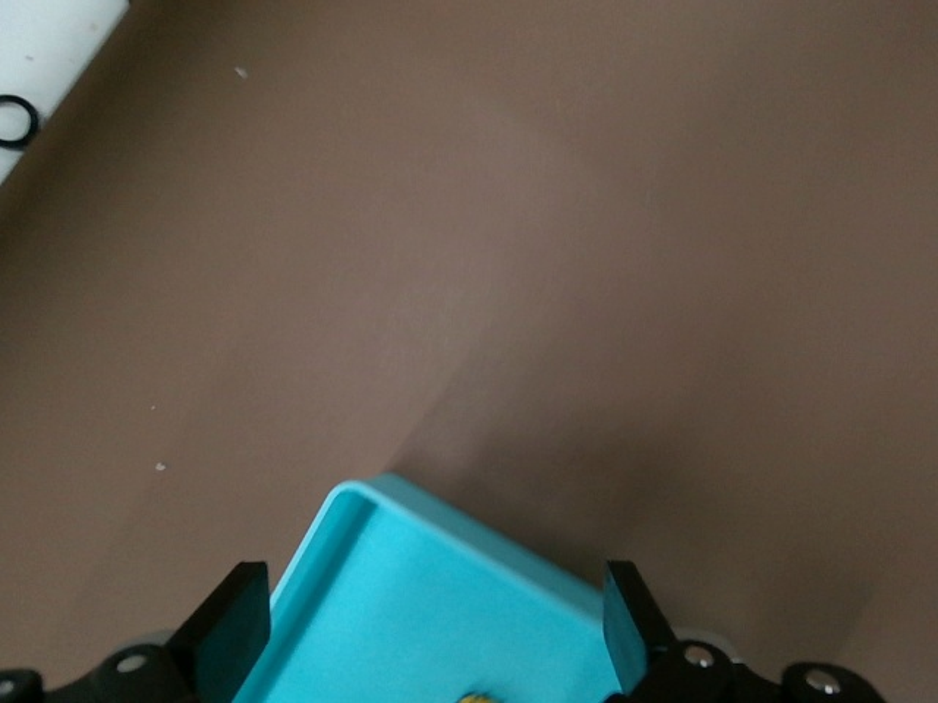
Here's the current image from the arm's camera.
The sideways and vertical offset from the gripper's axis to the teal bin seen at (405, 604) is 4 centimeters left and 13 centimeters down.
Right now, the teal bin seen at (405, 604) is 26 centimeters from the gripper tips.
